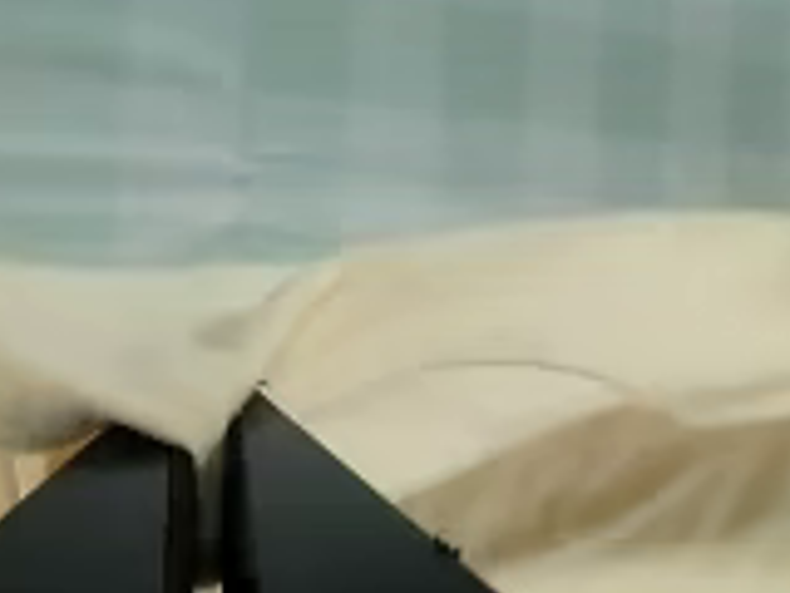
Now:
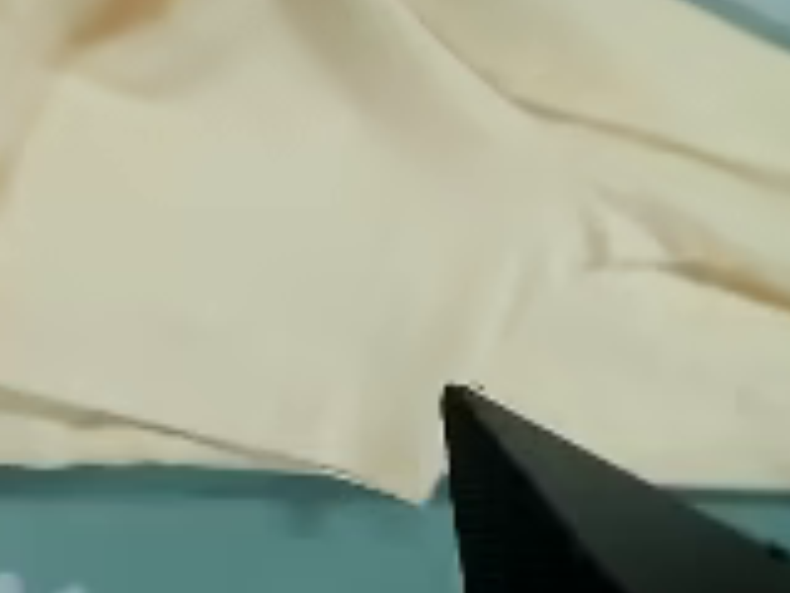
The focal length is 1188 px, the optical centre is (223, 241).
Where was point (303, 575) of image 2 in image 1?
out of view
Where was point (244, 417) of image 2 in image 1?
out of view
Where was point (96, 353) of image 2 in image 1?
out of view
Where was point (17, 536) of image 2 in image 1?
out of view
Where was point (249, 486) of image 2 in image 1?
out of view
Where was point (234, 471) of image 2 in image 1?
out of view
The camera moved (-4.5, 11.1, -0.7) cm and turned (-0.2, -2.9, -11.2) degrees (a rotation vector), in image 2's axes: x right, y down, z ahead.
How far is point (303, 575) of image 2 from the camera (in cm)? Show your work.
In image 1: out of view, so can't triangulate
Estimated depth: about 36.8 cm
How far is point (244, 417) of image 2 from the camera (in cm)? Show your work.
In image 1: out of view, so can't triangulate
Estimated depth: about 34.9 cm
